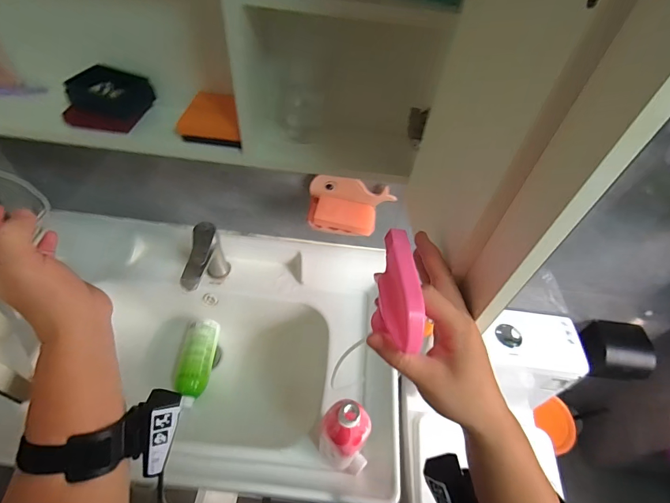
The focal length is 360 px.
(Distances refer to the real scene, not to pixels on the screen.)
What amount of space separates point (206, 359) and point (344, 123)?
1.780ft

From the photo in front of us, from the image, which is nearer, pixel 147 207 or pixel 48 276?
pixel 48 276

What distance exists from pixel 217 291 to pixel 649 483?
5.056 feet

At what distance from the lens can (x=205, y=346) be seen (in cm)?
75.2

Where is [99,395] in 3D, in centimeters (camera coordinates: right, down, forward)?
(-19.3, 11.9, 29.4)

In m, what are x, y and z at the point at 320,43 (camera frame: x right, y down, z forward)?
(-0.019, -0.274, 0.474)

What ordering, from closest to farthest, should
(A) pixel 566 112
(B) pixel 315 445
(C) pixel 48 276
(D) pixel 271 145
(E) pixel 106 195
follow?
(A) pixel 566 112, (C) pixel 48 276, (D) pixel 271 145, (B) pixel 315 445, (E) pixel 106 195

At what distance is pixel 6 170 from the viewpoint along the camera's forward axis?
689mm

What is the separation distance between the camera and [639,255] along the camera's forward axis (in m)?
0.735

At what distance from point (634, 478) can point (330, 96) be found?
1.612 metres

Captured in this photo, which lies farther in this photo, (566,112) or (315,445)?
(315,445)

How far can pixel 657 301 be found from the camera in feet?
2.779

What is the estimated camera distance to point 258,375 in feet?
2.576

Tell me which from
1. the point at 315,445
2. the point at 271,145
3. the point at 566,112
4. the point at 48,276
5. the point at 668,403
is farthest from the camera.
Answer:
the point at 668,403

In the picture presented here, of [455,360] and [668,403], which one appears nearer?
[455,360]

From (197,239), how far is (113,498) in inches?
17.98

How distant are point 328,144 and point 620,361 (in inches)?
34.71

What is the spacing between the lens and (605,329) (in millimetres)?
917

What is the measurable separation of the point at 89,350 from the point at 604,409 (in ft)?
4.988

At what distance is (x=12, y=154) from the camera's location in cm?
67.9

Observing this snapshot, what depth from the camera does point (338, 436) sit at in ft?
1.583

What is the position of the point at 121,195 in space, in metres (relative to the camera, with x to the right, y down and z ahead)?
(-0.461, -0.120, 0.776)

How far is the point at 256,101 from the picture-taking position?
47.1 cm
